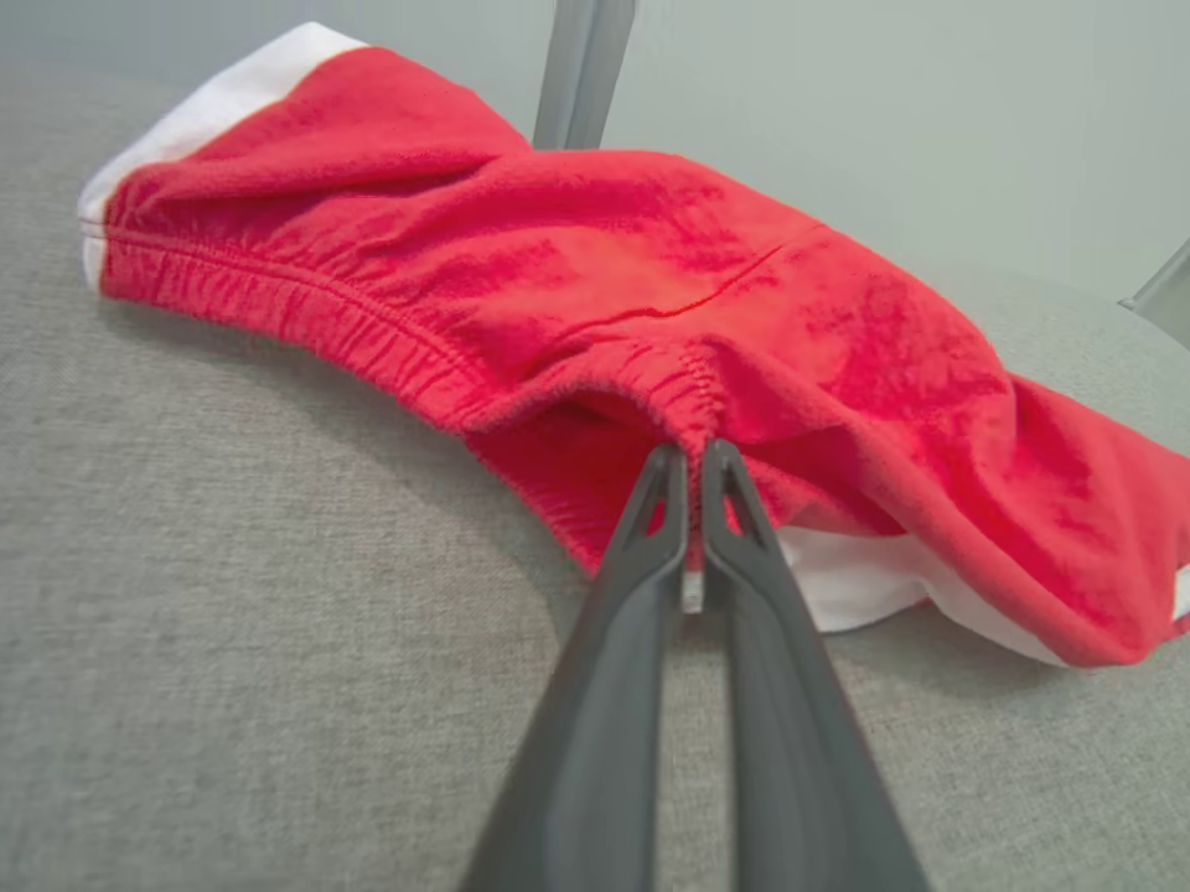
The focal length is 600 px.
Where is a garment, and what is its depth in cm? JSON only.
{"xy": [673, 284], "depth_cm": 16.9}
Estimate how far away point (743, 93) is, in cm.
62.5
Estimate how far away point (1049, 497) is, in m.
0.18
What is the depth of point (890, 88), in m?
0.66
